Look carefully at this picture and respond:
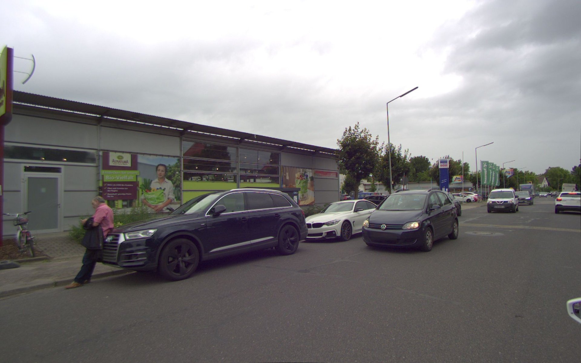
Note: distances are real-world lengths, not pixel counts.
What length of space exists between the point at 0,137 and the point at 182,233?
9789 mm

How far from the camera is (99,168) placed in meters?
12.8

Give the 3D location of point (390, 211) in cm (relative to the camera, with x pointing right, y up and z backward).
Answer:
(267, -73, -813)

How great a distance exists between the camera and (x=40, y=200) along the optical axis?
448 inches

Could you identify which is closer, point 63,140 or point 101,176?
point 63,140

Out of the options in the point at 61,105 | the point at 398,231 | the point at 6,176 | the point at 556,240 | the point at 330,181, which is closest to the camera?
the point at 398,231

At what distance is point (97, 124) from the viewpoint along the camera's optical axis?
12837mm

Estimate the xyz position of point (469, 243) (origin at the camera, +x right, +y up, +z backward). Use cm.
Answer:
(488, -160, -824)

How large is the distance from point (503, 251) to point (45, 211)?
15253mm

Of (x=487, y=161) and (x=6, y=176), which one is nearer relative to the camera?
(x=6, y=176)

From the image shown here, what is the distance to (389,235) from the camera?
7818 millimetres

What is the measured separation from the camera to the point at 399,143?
31522mm

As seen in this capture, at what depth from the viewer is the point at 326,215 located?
10.2 meters

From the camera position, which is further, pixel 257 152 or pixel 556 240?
pixel 257 152

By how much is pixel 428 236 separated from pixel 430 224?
1.85 ft

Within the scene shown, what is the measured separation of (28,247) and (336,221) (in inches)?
335

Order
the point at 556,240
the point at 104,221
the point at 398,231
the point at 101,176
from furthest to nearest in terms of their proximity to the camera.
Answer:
1. the point at 101,176
2. the point at 556,240
3. the point at 398,231
4. the point at 104,221

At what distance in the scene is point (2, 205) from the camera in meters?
10.6

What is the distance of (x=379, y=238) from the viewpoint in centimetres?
807

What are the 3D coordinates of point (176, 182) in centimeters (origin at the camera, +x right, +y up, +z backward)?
(-601, 8, -1536)

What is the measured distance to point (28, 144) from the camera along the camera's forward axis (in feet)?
36.5

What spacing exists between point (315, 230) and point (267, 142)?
11230 millimetres

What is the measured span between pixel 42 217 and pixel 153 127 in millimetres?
5788
